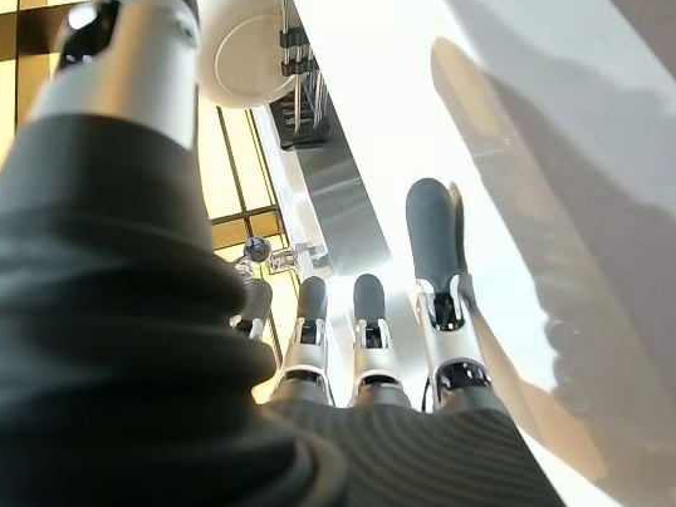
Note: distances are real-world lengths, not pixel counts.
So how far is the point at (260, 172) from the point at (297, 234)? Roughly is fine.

21 cm

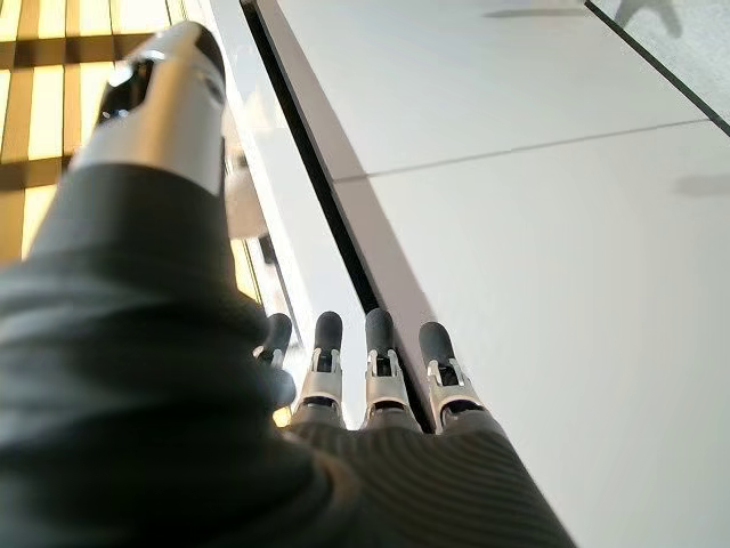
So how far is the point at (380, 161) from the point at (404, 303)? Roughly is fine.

18 cm

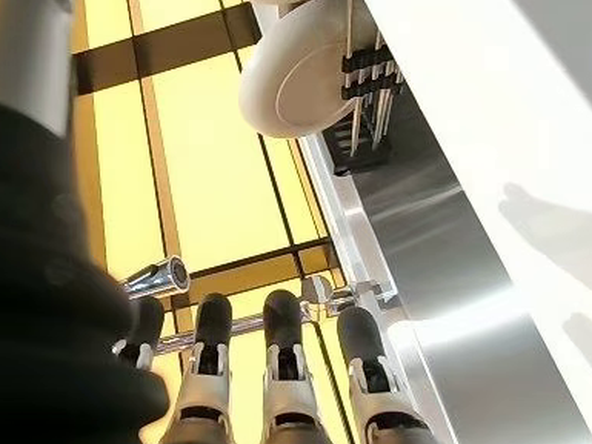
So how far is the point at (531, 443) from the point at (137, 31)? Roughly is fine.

100 cm

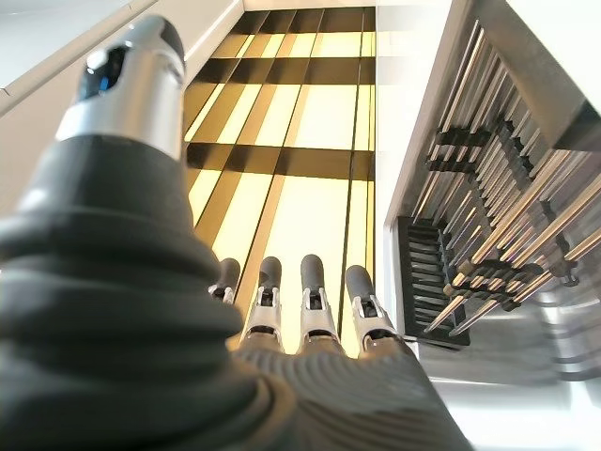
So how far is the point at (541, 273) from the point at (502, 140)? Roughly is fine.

16 cm

